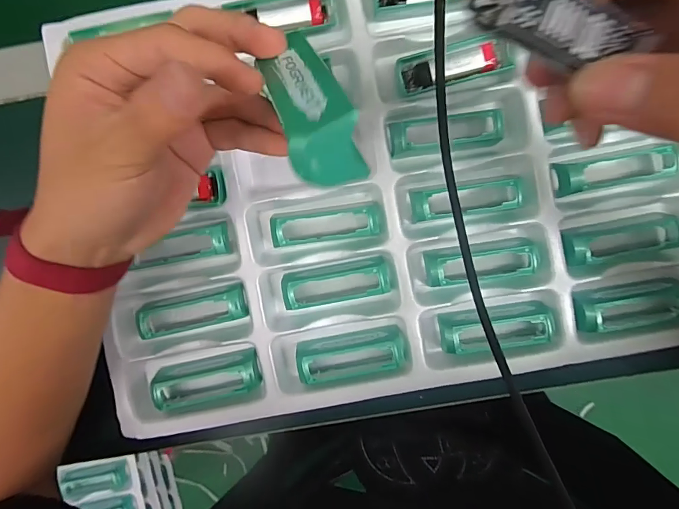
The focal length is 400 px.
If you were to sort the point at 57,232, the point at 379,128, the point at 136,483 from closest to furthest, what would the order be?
the point at 57,232
the point at 379,128
the point at 136,483

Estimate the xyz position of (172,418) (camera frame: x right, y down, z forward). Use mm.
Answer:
(-127, 123, 312)

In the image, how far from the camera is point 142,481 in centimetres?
55.3

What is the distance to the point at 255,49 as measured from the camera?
0.528ft

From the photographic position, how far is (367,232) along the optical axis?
0.292 m

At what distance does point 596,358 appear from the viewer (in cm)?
30.8

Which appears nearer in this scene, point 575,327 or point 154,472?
point 575,327

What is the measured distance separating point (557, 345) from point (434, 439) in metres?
0.113

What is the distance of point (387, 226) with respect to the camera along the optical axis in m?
0.299

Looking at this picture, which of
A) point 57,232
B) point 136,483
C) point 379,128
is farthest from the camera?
point 136,483

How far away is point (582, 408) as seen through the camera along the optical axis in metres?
1.102

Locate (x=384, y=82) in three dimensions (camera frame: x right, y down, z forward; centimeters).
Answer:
(3.5, -13.5, 30.5)

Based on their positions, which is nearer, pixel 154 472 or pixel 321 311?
pixel 321 311

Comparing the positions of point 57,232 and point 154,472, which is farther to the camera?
point 154,472

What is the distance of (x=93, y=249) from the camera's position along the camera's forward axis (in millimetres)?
192

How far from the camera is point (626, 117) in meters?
0.108

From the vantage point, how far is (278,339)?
0.324 meters

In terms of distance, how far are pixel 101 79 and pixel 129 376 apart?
0.237m

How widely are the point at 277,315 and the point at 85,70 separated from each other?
8.35 inches

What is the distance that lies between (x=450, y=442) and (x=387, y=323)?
0.299ft

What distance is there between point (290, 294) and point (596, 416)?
1.156 m

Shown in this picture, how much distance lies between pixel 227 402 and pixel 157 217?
0.548ft

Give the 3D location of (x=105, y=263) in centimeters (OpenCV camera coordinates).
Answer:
(-12.0, 0.4, 20.3)
